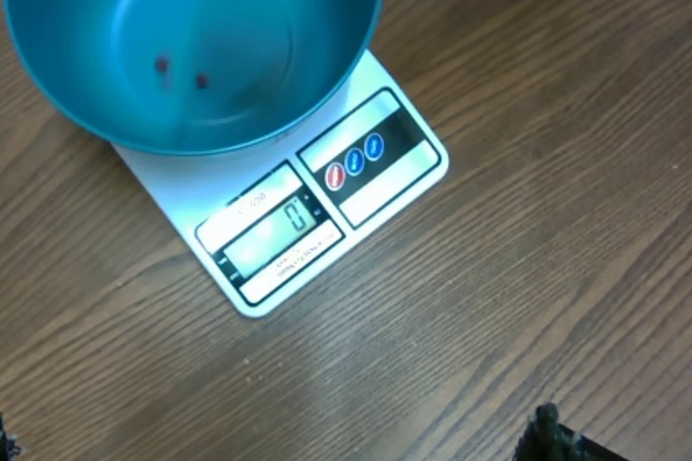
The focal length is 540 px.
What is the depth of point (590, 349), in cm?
31.2
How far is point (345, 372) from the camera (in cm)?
31.0
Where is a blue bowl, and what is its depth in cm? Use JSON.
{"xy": [187, 50], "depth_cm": 29.7}
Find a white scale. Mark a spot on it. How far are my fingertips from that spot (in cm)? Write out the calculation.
Where the fingertips would meet: at (265, 444), depth ≈ 9.5 cm
White scale: at (274, 204), depth ≈ 30.3 cm
Ahead = object depth − fingertip depth = 30.3 − 9.5 = 20.8 cm
Right of the fingertips ≈ 0.3 cm
Down from the fingertips ≈ -6.2 cm
Straight-line distance = √(ahead² + right² + down²) = √(20.8² + 0.3² + (-6.2)²) = 21.7 cm
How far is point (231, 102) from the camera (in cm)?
29.6
